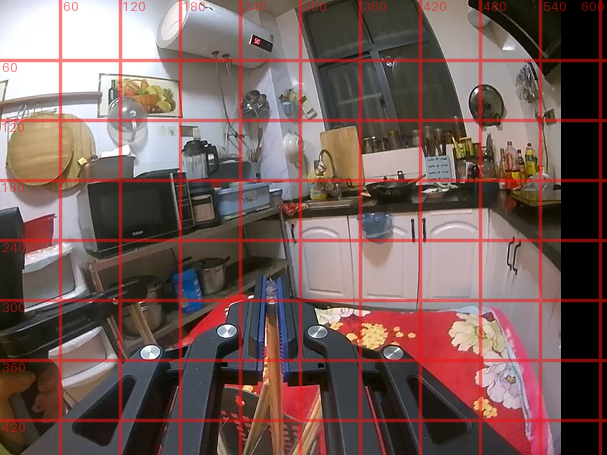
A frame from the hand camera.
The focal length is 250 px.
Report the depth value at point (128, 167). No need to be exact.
I'd say 0.8 m.

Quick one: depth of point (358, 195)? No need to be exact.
I'd estimate 1.7 m.

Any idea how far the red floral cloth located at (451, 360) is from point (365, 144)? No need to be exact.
Somewhere around 1.7 m.

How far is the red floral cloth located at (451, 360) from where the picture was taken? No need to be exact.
About 0.3 m.

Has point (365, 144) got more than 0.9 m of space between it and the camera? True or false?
true

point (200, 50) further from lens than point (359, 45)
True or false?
false

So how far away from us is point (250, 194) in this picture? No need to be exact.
About 1.4 m.

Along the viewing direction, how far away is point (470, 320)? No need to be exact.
Point (470, 320) sits about 0.4 m away.

